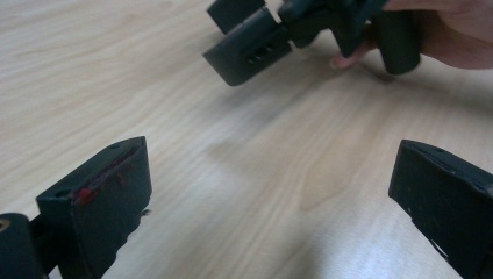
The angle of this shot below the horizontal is 51 deg.
